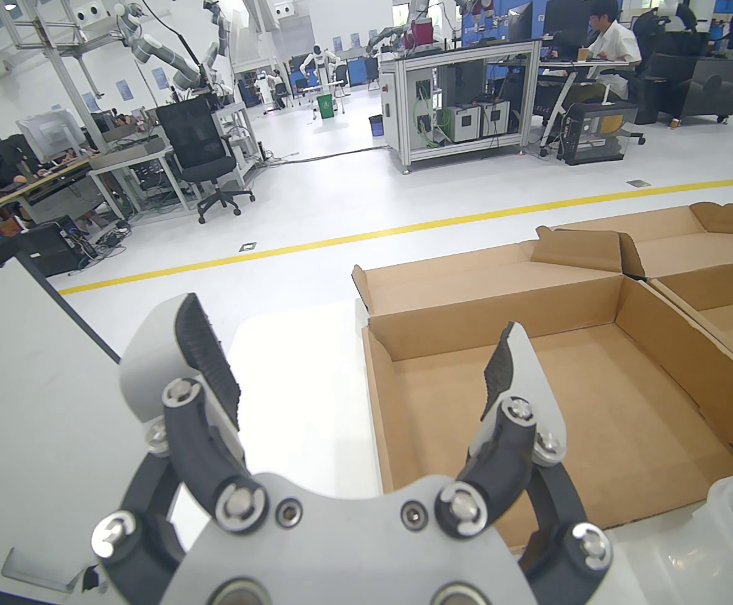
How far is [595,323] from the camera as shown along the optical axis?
0.373 meters

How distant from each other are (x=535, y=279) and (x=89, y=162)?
13.934 feet

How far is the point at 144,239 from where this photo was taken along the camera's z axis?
2720 millimetres

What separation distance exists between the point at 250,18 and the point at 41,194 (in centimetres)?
476.5

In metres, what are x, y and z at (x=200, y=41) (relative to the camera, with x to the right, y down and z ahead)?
(-2.365, -3.745, 3.913)

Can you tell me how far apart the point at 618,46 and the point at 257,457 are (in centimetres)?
380.4

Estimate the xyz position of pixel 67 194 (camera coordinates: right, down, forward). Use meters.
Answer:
(-3.191, -1.159, 2.813)

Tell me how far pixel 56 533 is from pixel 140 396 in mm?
474

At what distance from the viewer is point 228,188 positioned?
3153mm

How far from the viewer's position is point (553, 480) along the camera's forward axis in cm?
7.5

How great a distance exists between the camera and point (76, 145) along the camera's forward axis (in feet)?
9.523

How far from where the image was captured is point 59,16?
275.0cm

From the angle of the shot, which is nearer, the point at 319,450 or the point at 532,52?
the point at 319,450

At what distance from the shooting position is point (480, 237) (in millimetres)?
1899

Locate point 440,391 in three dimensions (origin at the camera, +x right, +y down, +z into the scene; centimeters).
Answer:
(8.4, 10.0, 33.3)

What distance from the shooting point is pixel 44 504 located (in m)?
0.309

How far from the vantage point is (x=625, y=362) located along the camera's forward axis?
329 millimetres

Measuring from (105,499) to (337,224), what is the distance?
214.3 centimetres

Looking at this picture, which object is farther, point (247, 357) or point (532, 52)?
point (532, 52)

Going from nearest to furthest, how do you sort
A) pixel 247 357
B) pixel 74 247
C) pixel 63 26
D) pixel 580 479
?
pixel 580 479, pixel 247 357, pixel 74 247, pixel 63 26

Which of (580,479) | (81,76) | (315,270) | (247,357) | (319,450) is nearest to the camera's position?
(580,479)

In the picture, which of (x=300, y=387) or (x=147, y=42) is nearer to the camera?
(x=300, y=387)

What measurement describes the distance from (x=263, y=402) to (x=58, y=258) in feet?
11.343
